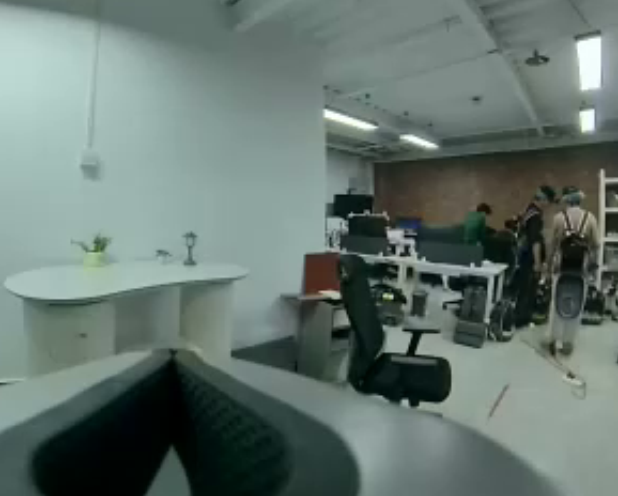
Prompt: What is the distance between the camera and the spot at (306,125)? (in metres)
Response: It's about 2.683 metres away.

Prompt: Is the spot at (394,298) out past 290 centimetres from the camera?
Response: Yes

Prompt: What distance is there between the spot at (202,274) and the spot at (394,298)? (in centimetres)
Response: Looks like 336.8 centimetres.

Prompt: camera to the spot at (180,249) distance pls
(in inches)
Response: The depth is 75.8 inches.

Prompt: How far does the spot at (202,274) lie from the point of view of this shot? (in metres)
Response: About 1.559 metres from the camera.

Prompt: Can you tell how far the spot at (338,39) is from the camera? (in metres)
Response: That's 2.756 metres.

